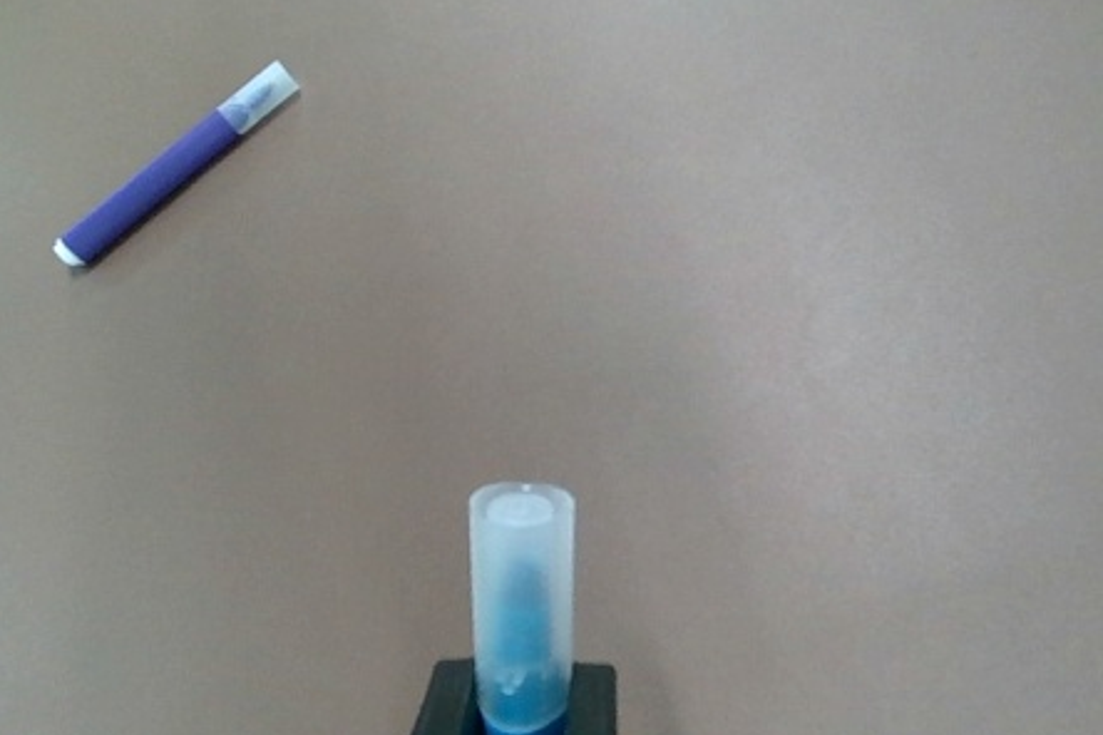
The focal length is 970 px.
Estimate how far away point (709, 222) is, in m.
0.350
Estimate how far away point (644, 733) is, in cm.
28.4
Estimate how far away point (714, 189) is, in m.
0.354
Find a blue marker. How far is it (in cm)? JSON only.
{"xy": [217, 135], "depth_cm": 43.0}
